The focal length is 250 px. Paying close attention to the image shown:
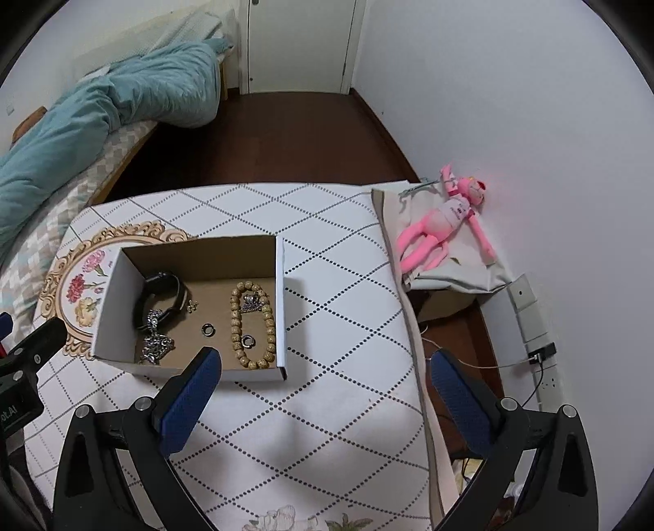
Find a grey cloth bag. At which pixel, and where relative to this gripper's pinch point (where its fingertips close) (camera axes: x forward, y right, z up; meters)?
[458, 273], offset (0.443, 0.332, 0.047)

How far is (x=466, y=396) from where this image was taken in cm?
7.4

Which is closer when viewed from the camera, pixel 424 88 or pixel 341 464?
pixel 341 464

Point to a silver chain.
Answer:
(155,341)

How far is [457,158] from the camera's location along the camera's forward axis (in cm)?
71.7

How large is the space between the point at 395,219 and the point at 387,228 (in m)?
0.032

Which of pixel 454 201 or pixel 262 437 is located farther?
pixel 454 201

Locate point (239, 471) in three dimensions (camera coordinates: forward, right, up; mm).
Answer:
(171, -78, -177)

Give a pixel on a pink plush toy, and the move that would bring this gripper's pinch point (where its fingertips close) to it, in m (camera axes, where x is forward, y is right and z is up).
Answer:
(445, 222), offset (0.517, 0.340, 0.193)

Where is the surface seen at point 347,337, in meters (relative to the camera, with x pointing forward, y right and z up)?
(0.253, 0.023, -0.060)

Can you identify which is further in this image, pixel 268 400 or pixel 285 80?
pixel 285 80

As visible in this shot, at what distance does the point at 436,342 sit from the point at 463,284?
0.226 meters

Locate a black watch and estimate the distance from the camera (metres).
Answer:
(161, 296), 0.248 metres

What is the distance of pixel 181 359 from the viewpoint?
21.7cm

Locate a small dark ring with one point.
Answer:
(247, 342)

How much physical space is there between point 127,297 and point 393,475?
1.053 feet

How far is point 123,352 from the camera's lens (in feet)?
0.610

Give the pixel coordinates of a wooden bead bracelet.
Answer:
[253,322]

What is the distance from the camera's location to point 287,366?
0.232 meters

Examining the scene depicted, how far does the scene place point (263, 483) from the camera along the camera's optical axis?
0.168m

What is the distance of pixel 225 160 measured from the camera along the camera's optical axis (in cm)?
107.0

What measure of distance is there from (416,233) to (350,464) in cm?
61.5

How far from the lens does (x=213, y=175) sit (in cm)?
100.7
